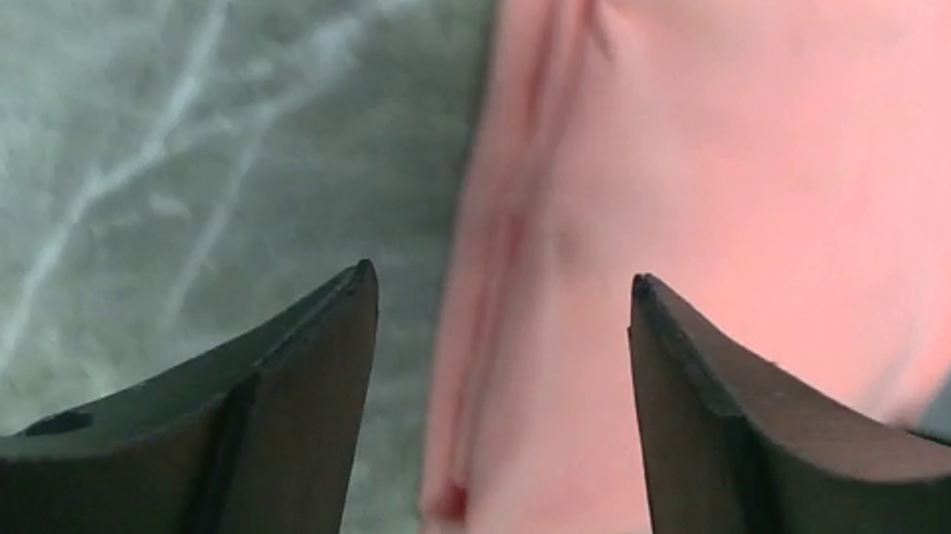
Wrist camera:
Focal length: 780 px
In which direction and by how much should the end effector translate sideways to align with the pink fabric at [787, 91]?
Roughly 7.9 cm to the right.

Forward gap along the approach axis between gripper tips and the pink fabric?
Still 8.6 cm.

